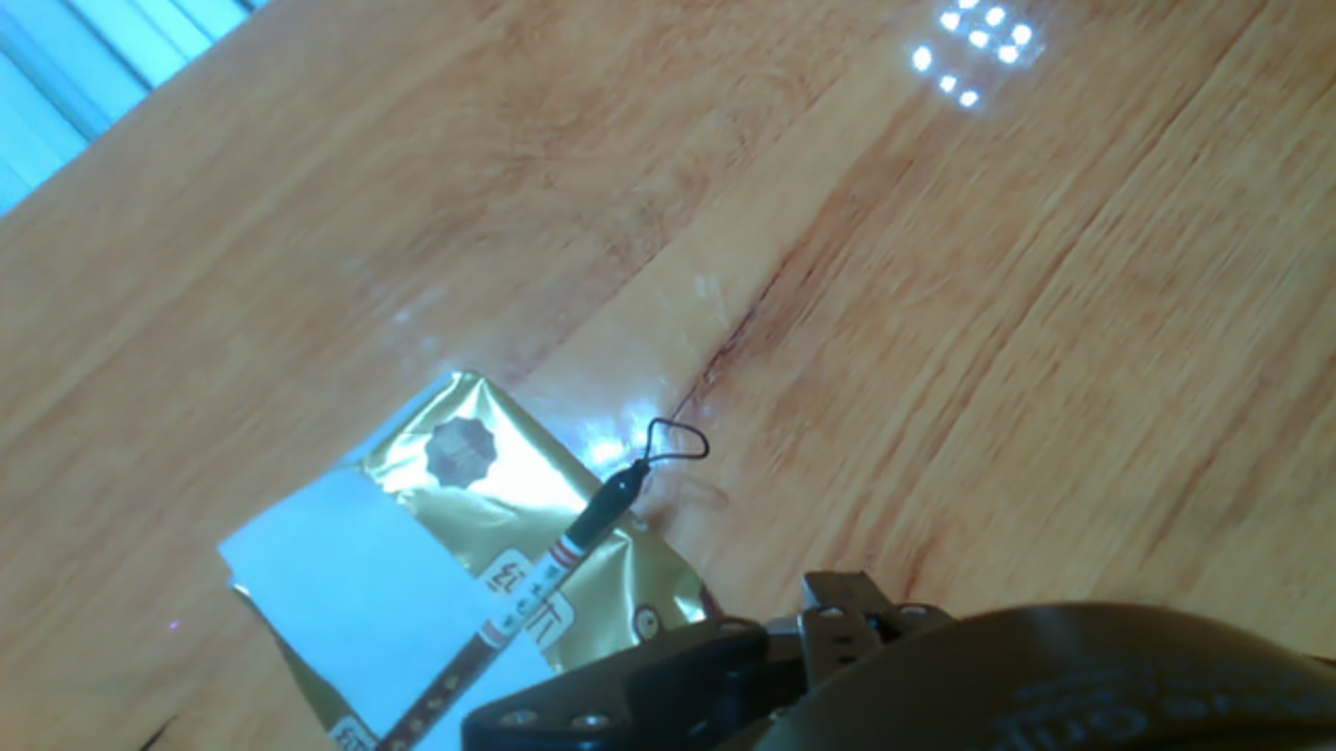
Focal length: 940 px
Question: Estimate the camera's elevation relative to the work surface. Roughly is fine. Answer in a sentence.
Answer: The camera is at 311 mm.

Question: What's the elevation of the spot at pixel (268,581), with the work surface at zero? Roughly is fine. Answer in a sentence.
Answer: Its height is 52 mm.

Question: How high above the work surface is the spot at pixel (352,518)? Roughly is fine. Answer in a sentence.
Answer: Its height is 52 mm.

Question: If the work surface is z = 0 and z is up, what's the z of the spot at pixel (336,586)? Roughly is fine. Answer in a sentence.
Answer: Its height is 51 mm.

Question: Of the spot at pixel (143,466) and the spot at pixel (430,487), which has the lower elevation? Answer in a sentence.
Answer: The spot at pixel (143,466) is lower.

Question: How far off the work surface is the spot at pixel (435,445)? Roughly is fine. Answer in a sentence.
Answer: Its height is 54 mm.

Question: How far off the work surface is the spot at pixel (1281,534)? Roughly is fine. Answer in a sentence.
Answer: Its height is 0 mm.

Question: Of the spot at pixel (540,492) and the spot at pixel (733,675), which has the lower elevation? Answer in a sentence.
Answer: It's the spot at pixel (540,492).

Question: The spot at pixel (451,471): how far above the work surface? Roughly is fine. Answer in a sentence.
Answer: Its height is 53 mm.

